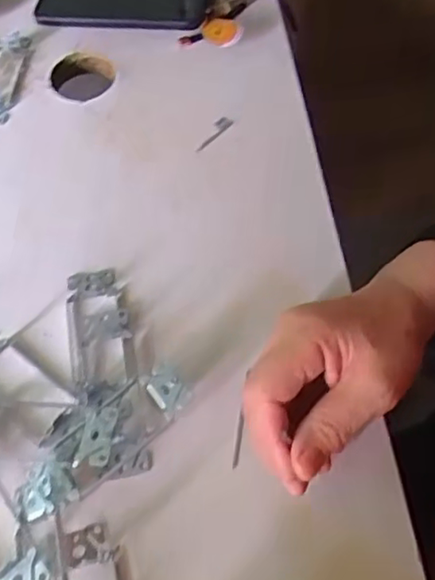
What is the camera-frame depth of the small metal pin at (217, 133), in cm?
51.0
